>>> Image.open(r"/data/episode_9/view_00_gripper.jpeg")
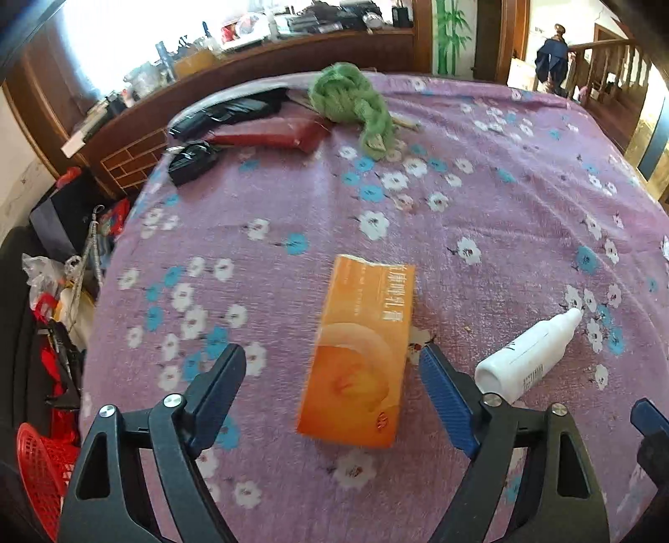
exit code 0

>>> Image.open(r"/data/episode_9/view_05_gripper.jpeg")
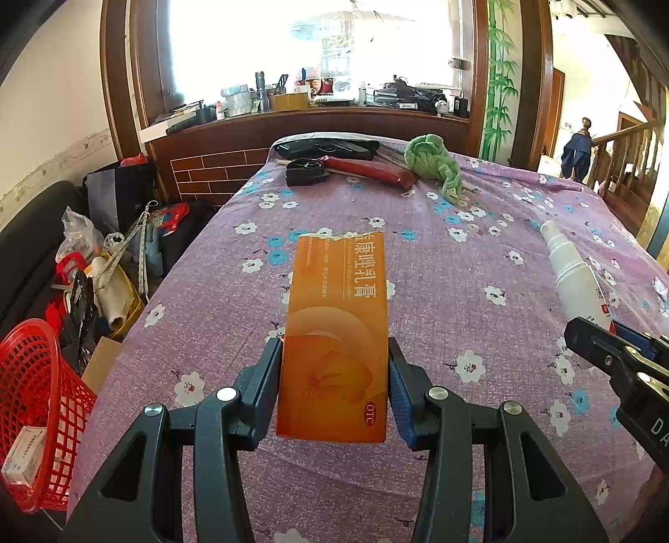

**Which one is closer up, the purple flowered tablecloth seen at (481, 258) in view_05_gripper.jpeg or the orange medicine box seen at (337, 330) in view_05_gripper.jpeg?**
The orange medicine box.

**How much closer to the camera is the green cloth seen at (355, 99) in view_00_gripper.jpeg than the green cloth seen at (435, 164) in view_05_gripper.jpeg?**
12.4 cm.

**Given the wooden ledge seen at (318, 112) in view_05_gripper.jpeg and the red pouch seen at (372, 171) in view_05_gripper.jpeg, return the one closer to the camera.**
The red pouch.

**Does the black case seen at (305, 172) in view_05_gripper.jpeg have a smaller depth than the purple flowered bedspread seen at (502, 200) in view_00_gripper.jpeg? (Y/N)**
N.

